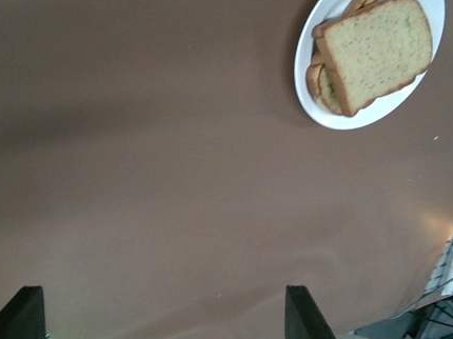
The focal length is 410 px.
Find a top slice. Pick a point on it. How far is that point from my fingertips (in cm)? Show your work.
Where the fingertips would meet: at (166, 294), depth ≈ 16.4 cm
Top slice: at (374, 48), depth ≈ 47.3 cm
Forward = object depth - fingertip depth = 47.3 - 16.4 = 30.9 cm
Right of the fingertips ≈ 22.3 cm
Down from the fingertips ≈ -16.9 cm
Distance = √(forward² + right² + down²) = √(30.9² + 22.3² + (-16.9)²) = 41.7 cm
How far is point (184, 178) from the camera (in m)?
0.531
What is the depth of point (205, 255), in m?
0.612
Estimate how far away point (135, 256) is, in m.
0.562
